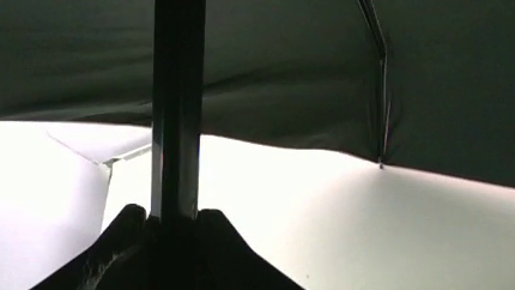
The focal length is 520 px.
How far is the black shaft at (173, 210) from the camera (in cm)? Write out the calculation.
Real size ~ 1.1 cm
Edge pixels: (151, 210), (197, 211)
Size in pixels = sqrt((197 - 151)**2 + (211 - 210)**2) = 46 px
Distance from the camera = focal length * real size / size in pixels = 520 * 1.1 / 46 = 12.4 cm
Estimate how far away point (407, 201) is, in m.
0.48
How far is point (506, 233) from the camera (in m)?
0.41
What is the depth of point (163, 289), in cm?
11.6
